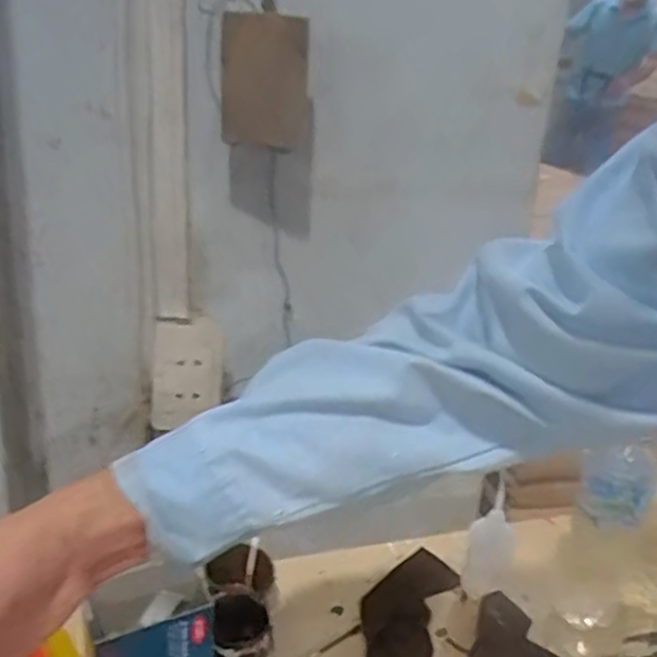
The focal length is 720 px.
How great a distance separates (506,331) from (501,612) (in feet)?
1.292

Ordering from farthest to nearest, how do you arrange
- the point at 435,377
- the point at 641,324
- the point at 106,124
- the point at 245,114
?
1. the point at 106,124
2. the point at 245,114
3. the point at 435,377
4. the point at 641,324

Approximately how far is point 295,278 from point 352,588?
33.2 centimetres

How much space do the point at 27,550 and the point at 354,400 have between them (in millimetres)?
180

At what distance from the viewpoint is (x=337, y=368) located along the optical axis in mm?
401

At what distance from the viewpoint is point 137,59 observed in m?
0.634

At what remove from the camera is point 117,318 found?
0.838 m

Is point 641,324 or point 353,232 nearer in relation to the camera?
point 641,324

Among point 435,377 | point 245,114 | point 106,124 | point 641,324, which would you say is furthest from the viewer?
point 106,124

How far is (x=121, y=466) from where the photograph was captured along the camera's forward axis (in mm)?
392

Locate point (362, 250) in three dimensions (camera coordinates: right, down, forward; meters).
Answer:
(0.038, -0.086, 0.798)

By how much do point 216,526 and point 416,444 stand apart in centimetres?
11.7

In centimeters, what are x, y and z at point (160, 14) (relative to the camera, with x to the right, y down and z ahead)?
(-14.8, -27.6, 63.6)

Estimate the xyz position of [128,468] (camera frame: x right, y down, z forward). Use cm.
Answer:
(-10.8, 7.5, 38.9)

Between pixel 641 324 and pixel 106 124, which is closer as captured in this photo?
pixel 641 324

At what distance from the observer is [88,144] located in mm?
726

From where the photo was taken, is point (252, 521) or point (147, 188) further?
point (147, 188)

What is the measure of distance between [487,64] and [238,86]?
0.274 metres

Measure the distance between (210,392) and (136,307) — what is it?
0.124 m

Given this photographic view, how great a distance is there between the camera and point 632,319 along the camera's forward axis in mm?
314

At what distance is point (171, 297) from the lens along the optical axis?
0.746 meters

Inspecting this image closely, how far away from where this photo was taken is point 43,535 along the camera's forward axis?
36.6 cm

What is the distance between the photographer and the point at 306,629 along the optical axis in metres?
0.675
